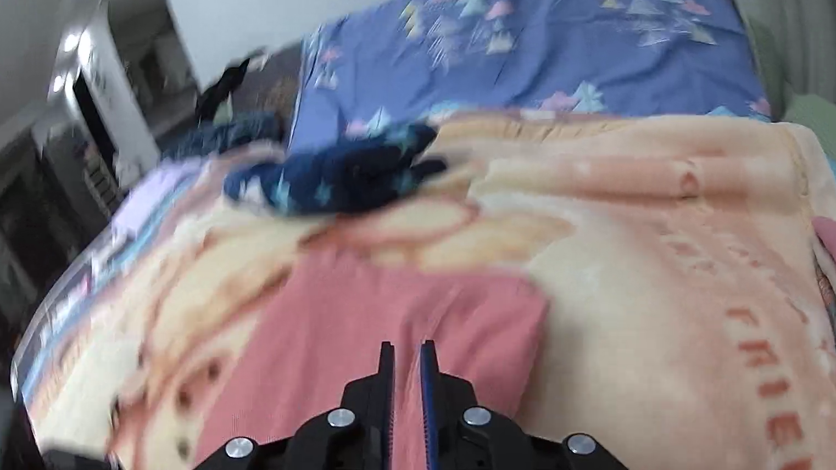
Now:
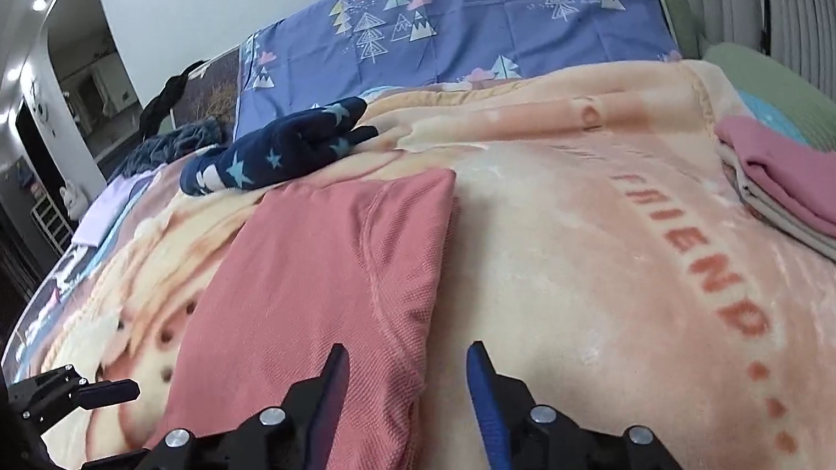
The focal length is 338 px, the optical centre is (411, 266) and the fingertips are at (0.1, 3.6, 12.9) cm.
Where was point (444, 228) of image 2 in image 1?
[525, 377]
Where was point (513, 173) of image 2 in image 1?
[606, 273]
